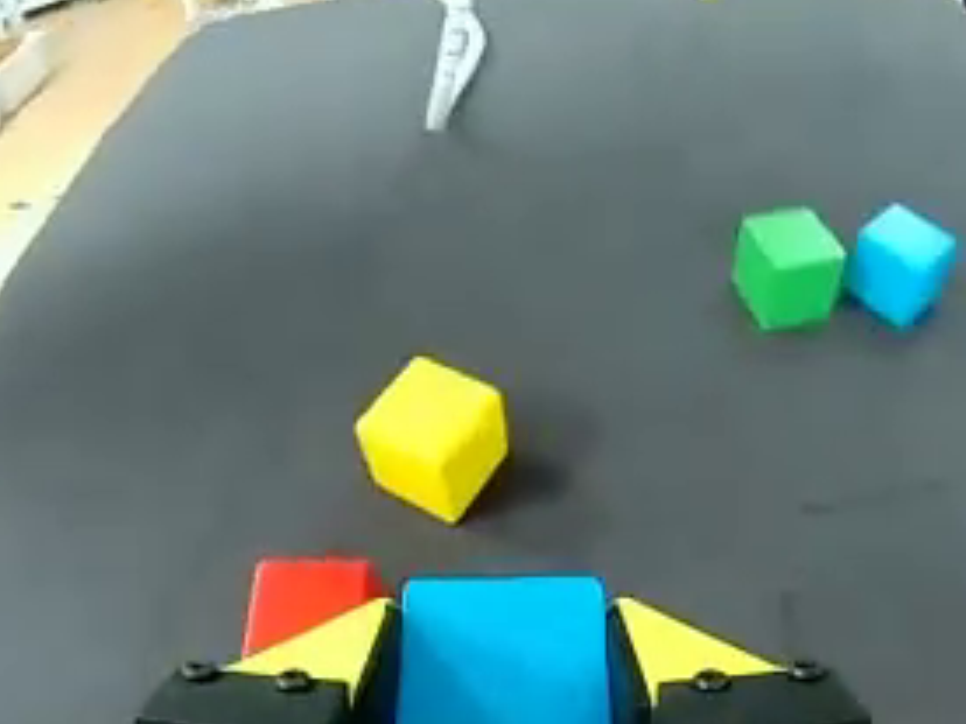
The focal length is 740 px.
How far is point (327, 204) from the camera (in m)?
0.332
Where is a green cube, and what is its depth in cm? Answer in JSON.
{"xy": [782, 253], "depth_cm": 24.5}
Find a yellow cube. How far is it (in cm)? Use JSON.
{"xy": [432, 435], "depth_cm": 19.6}
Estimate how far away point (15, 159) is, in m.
2.117
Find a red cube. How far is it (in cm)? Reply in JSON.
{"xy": [292, 592], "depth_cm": 16.4}
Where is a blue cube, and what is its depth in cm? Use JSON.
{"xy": [901, 260], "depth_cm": 24.2}
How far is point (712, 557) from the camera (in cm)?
19.8
